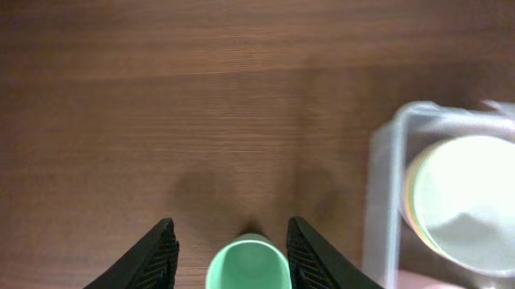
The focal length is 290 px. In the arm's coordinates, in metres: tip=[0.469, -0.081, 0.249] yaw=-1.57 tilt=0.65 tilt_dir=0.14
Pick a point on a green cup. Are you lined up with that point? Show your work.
Green cup: at (250, 263)
Going straight down, the gripper lands at: (255, 199)
Offset right in the picture ≈ -0.006 m
Offset up in the picture ≈ -0.075 m
Picture right, in the arm's axes = (cos(yaw), sin(yaw)) = (cos(-1.57), sin(-1.57)) = (0.001, -1.000)
Picture up, in the arm's axes = (-sin(yaw), cos(yaw)) = (1.000, 0.001)
Move = offset right × picture right + offset up × picture up = -0.006 × (0.001, -1.000) + (-0.075) × (1.000, 0.001) = (-0.075, 0.006) m
New position = tip + move = (0.469, -0.081) + (-0.075, 0.006) = (0.394, -0.075) m
Distance to move = √((-0.075)² + 0.006²) = 0.075 m
Lined up (within 0.02 m)? 0.075 ≥ 0.02, so no
